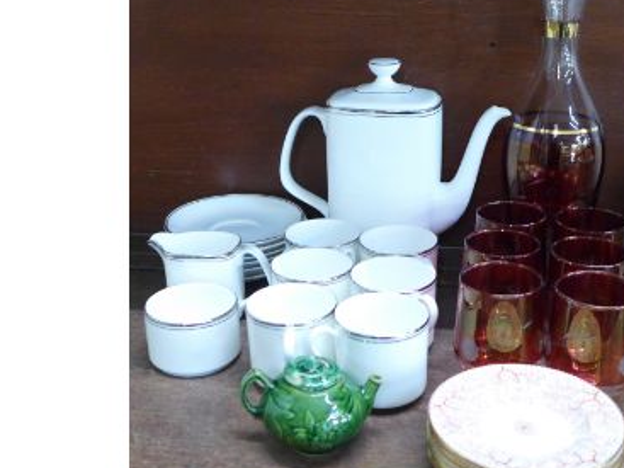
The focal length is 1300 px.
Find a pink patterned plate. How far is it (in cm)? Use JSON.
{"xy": [527, 422], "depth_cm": 96.1}
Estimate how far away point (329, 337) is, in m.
1.03
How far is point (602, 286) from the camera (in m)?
1.07
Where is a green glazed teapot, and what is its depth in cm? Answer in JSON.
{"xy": [310, 404], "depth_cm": 94.9}
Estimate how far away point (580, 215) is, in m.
1.18
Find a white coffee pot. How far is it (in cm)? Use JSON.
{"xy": [388, 155], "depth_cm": 120.1}
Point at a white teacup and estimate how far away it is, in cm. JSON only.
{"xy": [383, 342], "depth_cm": 100.3}
